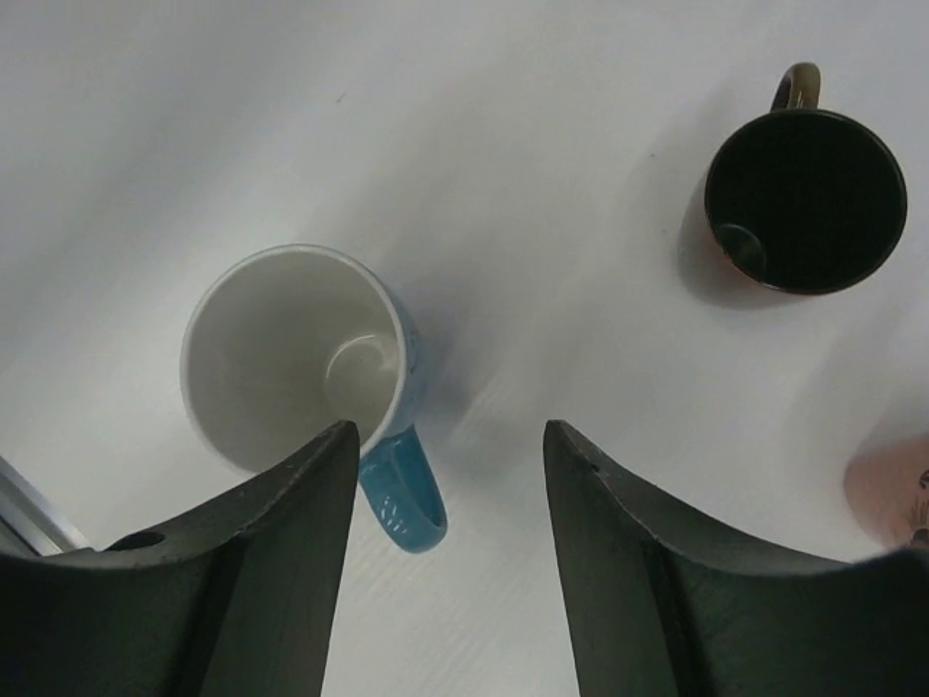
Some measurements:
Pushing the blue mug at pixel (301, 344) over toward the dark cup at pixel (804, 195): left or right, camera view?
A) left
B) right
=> B
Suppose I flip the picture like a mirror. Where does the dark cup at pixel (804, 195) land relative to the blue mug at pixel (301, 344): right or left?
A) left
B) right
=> A
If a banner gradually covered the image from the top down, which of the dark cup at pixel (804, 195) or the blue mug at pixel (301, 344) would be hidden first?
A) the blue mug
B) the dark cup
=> B
